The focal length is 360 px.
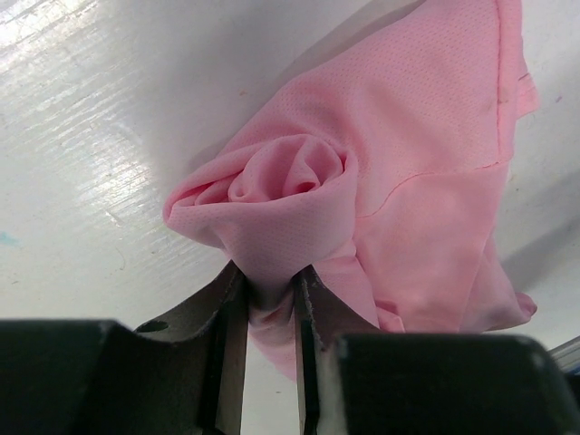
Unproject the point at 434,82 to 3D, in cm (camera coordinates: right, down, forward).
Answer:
(5.3, -5.0, 12.7)

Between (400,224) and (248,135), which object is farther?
(400,224)

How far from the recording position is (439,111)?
0.133 meters

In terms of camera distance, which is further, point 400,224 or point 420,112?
point 400,224

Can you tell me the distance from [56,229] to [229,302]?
87 millimetres

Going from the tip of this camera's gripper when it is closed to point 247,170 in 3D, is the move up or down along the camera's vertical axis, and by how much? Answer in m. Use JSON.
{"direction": "up", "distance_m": 0.034}

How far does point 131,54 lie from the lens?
107mm

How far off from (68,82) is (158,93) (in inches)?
1.02

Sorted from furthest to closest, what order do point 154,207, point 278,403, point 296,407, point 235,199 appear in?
point 278,403
point 154,207
point 235,199
point 296,407

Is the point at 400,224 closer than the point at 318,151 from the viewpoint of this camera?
No

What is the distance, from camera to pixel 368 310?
0.584ft

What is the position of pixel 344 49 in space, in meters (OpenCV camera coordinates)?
(0.020, -0.060, 0.123)

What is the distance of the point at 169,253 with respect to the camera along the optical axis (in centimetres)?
15.5

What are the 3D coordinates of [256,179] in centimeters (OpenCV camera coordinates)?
(-1.1, -1.4, 12.0)

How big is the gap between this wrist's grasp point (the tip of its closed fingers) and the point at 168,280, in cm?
5.3

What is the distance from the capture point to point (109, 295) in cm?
16.0

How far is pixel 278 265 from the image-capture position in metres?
0.122

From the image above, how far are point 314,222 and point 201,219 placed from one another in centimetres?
3.7

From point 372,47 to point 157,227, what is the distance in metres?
0.106

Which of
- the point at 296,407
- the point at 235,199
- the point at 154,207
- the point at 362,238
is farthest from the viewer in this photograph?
the point at 362,238

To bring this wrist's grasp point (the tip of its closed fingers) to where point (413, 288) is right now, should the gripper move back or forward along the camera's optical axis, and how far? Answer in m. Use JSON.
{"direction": "forward", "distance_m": 0.040}

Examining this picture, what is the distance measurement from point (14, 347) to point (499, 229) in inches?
9.06

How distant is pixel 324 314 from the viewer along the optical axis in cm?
8.4

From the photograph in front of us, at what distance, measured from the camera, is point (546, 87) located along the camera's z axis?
156mm

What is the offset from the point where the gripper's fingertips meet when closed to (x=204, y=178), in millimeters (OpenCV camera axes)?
(-25, -33, -20)

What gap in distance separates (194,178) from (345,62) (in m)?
0.067

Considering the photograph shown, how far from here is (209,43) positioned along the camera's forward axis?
11.1cm
